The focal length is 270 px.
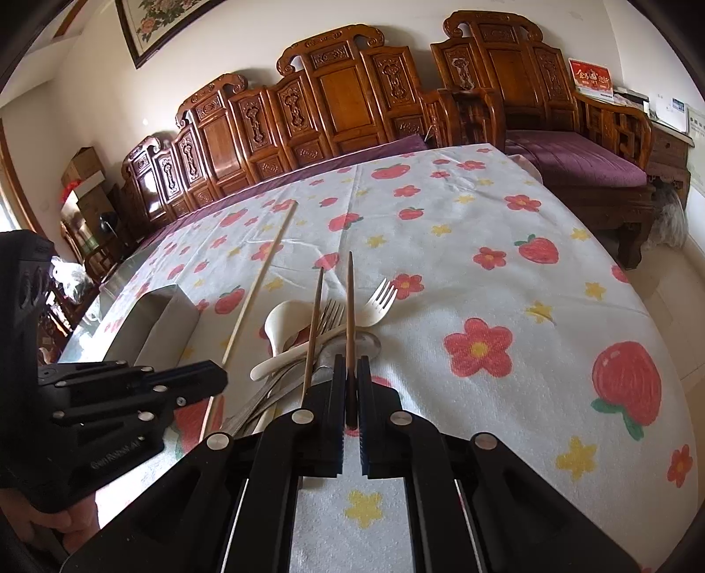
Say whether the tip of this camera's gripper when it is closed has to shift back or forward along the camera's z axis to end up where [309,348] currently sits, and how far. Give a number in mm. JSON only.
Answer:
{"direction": "forward", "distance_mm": 88}

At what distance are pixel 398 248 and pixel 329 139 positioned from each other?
104.4cm

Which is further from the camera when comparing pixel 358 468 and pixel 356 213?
pixel 356 213

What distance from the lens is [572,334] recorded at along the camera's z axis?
6.37 inches

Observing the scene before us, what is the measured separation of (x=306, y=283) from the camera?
1.013 feet

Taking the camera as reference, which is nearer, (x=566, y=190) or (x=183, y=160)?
(x=566, y=190)

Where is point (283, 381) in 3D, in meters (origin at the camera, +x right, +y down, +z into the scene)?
(-0.057, 0.071, 0.217)

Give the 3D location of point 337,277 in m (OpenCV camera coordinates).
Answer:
(-0.015, -0.022, 0.298)

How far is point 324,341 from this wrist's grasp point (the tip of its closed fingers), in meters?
0.100

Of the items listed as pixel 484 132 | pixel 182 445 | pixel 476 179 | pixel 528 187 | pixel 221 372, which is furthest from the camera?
pixel 484 132

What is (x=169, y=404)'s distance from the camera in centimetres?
10.5

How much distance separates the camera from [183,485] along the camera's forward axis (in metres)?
0.049

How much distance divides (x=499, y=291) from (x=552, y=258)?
3.23 inches

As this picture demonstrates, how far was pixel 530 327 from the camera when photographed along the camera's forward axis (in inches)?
7.18

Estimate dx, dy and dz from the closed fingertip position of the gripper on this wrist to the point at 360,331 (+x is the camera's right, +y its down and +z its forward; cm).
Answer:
(0.7, -0.7, 10.4)

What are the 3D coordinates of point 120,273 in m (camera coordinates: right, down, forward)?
(-0.866, -0.092, 0.746)

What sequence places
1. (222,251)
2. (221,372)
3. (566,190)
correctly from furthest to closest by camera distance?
(566,190) → (222,251) → (221,372)

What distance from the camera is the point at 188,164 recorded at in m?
1.243

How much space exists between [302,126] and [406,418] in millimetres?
1320

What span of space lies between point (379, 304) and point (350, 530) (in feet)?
0.596

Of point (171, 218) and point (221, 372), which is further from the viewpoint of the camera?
point (171, 218)

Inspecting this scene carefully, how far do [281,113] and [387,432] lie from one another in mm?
1382

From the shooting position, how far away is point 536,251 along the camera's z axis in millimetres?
235

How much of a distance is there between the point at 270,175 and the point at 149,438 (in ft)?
4.514

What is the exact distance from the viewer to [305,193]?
21.03 inches

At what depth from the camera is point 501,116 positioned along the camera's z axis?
48.9 cm

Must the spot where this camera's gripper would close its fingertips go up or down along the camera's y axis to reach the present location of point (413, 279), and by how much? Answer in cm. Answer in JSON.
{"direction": "up", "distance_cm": 5.5}
